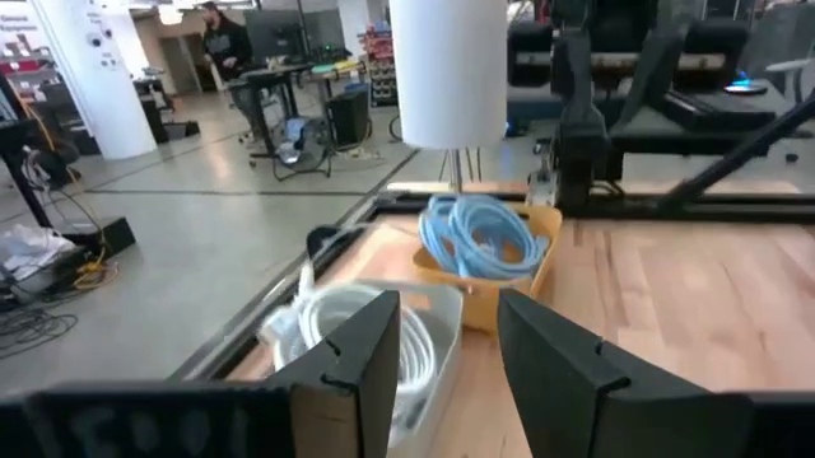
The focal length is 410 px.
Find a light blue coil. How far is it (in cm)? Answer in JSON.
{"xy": [460, 216], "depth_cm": 52.0}
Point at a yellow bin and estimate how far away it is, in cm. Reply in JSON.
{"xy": [544, 222], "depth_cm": 59.2}
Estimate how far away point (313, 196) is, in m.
3.745
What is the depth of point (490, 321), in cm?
45.9
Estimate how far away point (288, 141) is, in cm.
447.2
